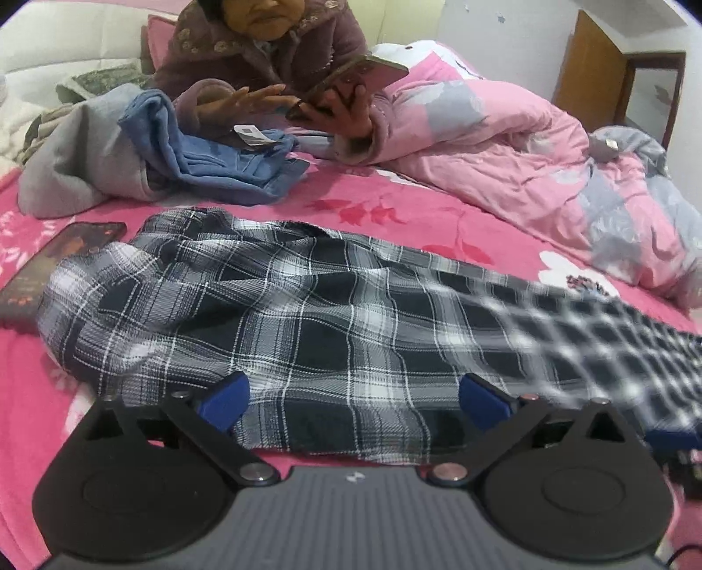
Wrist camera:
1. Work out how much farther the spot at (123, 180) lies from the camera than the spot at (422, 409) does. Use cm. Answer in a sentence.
The depth gap between the spot at (422, 409) and the farther spot at (123, 180) is 13.2 centimeters.
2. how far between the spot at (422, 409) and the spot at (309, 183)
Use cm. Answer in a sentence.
The direct distance between the spot at (422, 409) and the spot at (309, 183) works out to 41.4 centimeters.
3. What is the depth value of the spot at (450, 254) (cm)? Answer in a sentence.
Along the camera's viewing axis, the spot at (450, 254) is 37.9 centimeters out.
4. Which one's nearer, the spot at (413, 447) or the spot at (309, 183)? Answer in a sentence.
In the depth comparison of the spot at (413, 447) and the spot at (309, 183), the closer one is the spot at (413, 447).
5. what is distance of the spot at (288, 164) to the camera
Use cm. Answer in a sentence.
The range from the camera to the spot at (288, 164) is 44.2 centimeters.
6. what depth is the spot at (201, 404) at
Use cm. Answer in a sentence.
Measured from the camera, the spot at (201, 404) is 9.4 centimeters away.
